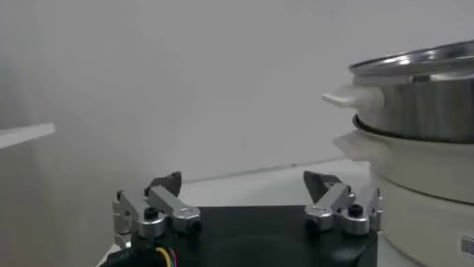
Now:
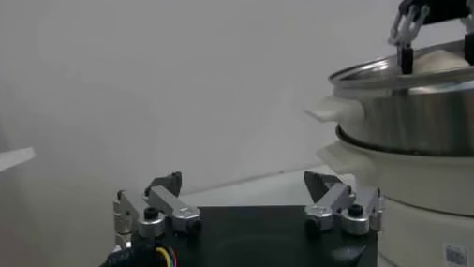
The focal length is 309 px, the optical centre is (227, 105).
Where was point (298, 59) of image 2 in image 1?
[316, 54]
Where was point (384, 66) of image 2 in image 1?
[406, 60]
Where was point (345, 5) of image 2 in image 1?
[366, 2]
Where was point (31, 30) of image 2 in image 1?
[56, 13]
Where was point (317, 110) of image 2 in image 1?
[335, 96]
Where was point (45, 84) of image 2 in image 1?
[66, 66]
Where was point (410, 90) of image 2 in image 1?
[432, 77]
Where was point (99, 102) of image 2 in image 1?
[118, 86]
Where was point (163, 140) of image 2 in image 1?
[177, 128]
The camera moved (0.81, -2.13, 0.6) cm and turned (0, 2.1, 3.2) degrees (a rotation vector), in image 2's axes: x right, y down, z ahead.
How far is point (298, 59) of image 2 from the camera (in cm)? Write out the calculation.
Same point in image 1: (316, 54)
Lens distortion: small
With the camera's turn undone = (316, 54) rotated by (0, -2.1, -3.2) degrees = (301, 50)
Disparity in y = 50 - 59 = -9 px, too small to triangulate
Estimated depth: about 66.7 cm
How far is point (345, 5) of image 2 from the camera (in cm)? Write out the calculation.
Same point in image 1: (366, 2)
Lens distortion: small
With the camera's turn undone = (366, 2) rotated by (0, -2.1, -3.2) degrees = (347, -4)
Disparity in y = -4 - 5 = -9 px, too small to triangulate
Estimated depth: about 64.7 cm
